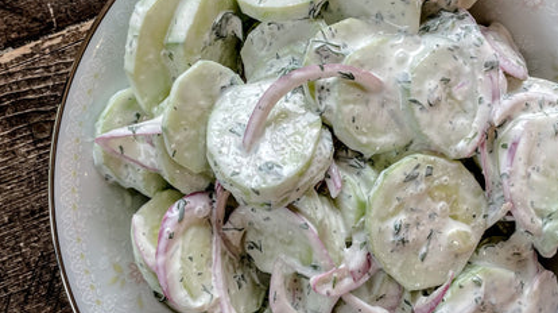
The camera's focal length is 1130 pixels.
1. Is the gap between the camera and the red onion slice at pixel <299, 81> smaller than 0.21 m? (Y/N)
N
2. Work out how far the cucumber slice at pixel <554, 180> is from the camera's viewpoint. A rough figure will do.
approx. 0.36 m
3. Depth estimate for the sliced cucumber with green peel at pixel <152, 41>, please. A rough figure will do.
approx. 0.37 m
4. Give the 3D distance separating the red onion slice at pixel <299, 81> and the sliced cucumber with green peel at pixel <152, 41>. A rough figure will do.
approx. 0.05 m
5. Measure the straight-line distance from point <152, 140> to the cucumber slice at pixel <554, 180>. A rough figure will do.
approx. 0.13 m
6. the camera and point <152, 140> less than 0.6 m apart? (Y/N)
Y
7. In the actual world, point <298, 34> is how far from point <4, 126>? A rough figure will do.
approx. 0.12 m
